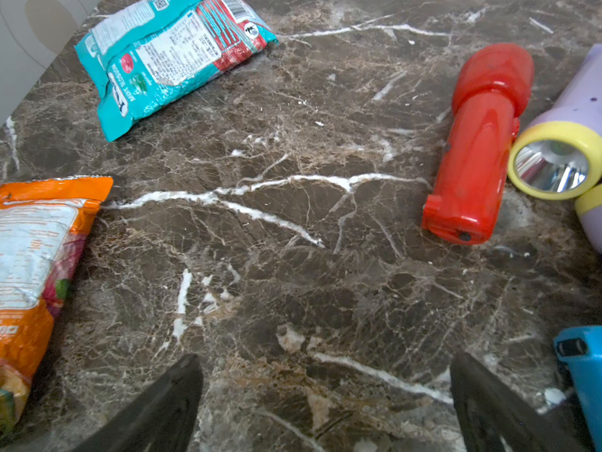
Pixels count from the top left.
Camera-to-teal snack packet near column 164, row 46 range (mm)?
217 millimeters

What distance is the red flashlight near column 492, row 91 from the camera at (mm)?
158 millimeters

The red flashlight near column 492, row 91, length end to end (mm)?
125 millimeters

